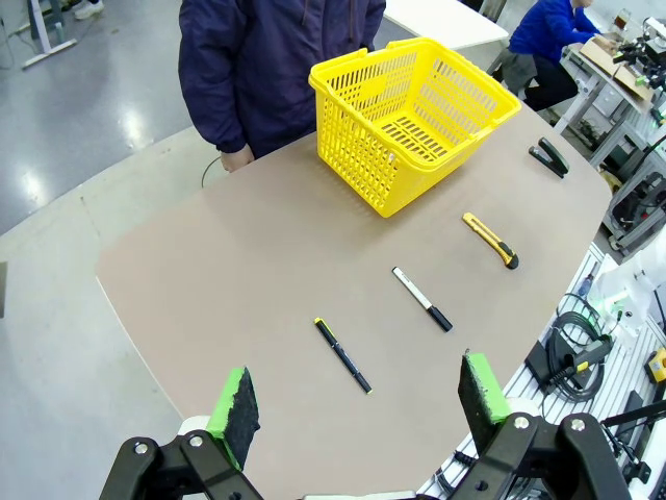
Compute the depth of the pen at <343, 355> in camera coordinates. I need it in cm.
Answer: I'd say 52.7cm.
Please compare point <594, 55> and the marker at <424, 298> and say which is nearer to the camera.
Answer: The marker at <424, 298> sits closer.
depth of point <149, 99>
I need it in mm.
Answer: That's 1954mm.
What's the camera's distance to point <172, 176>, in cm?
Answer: Roughly 171.0cm.
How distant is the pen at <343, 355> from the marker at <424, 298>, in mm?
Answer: Approximately 168mm.
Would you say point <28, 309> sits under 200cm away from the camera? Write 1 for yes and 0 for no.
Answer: 1
